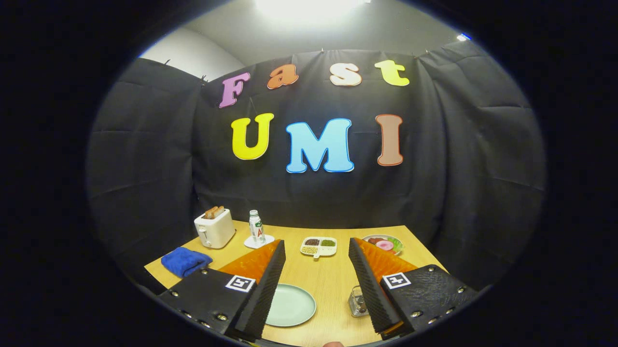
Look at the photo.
Estimate the distance between the camera and the white toaster at pixel [214, 228]. (in m) 0.575 meters.
Estimate the distance between the camera and the small bottle at pixel [256, 226]. (in m) 0.643 meters.
Estimate the distance between the camera and the surface at [318, 239]. (in m) 0.702 meters.
